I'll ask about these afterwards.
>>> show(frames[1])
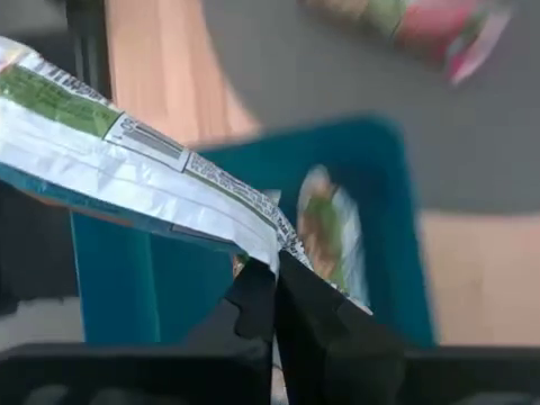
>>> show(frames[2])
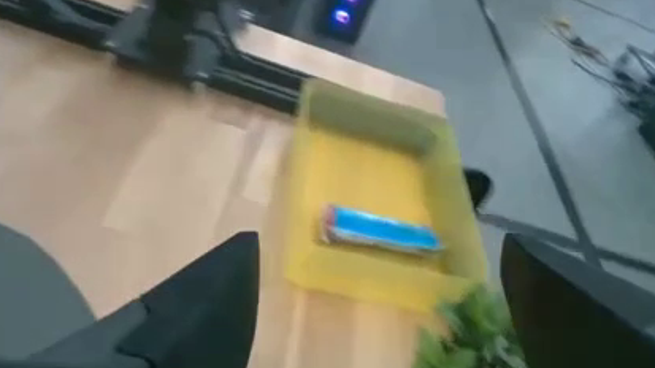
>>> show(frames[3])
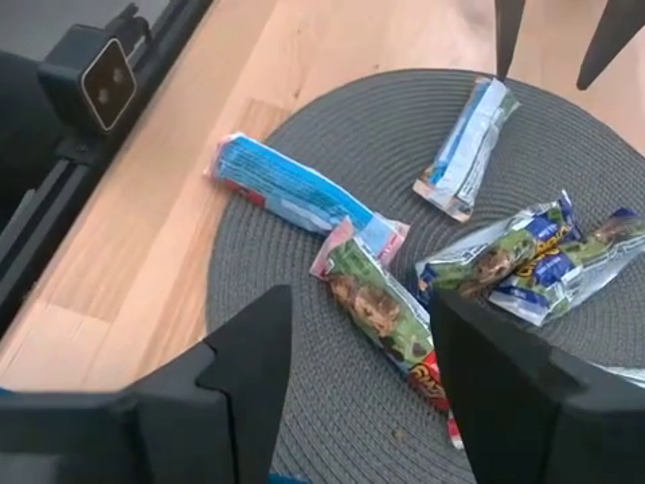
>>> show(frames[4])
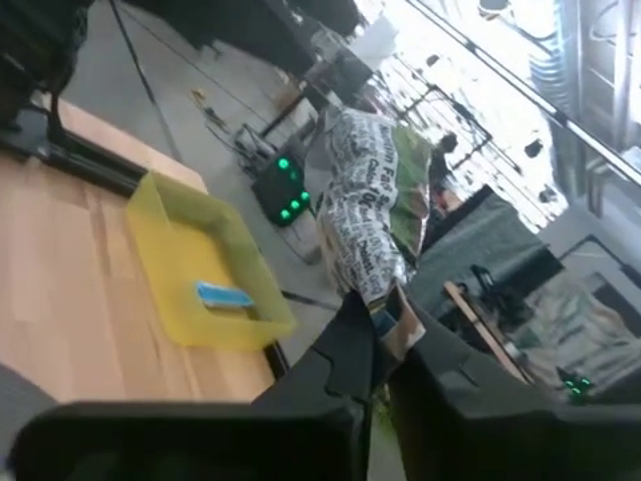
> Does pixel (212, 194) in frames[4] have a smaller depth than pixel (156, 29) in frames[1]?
no
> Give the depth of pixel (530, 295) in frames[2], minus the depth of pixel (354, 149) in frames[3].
-21.5cm
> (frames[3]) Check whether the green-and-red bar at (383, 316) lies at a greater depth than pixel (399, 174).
no
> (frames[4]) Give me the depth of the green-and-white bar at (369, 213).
approx. 10.1cm
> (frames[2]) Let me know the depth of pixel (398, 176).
approx. 62.2cm
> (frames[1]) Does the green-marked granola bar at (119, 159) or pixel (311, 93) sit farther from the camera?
pixel (311, 93)
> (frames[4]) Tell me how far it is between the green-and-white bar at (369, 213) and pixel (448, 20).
approx. 459.2cm
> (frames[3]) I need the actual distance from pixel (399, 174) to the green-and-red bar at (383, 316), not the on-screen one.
approx. 11.5cm
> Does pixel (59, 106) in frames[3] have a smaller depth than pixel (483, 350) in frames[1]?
no
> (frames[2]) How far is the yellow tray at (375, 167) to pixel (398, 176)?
approx. 3.1cm
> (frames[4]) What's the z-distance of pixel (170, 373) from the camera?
approx. 47.4cm
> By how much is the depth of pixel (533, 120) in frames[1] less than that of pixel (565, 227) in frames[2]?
199.2cm
